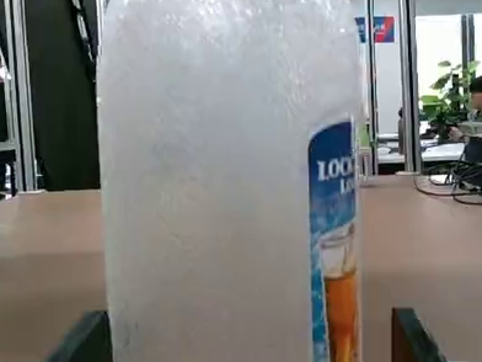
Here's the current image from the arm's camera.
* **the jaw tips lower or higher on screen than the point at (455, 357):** higher
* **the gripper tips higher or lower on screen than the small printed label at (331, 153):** lower
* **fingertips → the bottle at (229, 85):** 76mm
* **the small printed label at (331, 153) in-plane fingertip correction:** 23mm right / 54mm up
